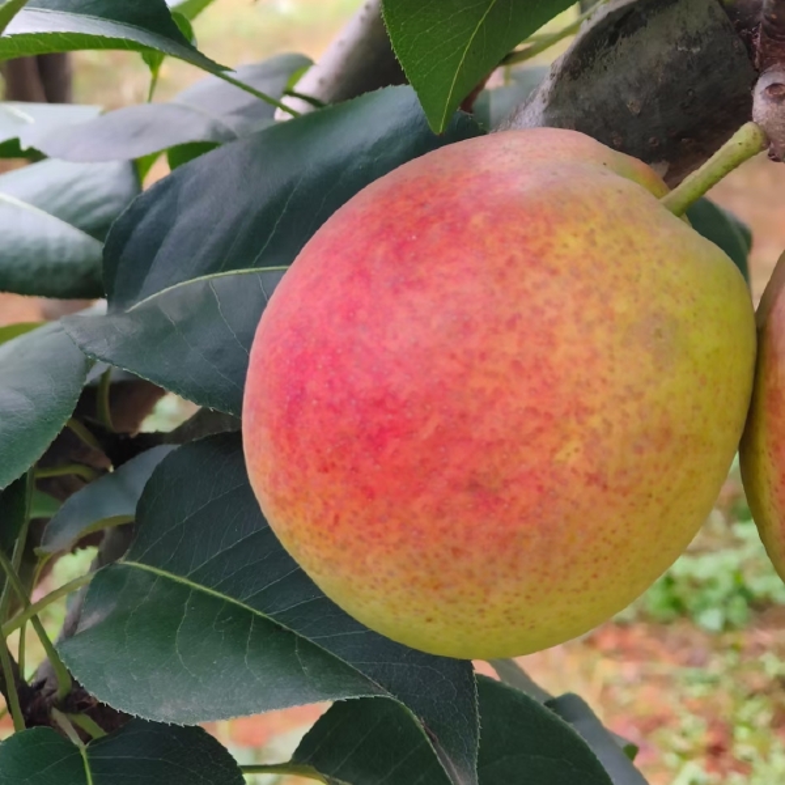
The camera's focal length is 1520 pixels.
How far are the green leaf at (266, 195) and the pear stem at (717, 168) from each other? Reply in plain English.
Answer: ~10.1 cm
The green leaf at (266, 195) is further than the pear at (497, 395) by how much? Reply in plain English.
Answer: 8.7 cm.
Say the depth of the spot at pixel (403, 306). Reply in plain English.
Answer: Maybe 21.2 cm.
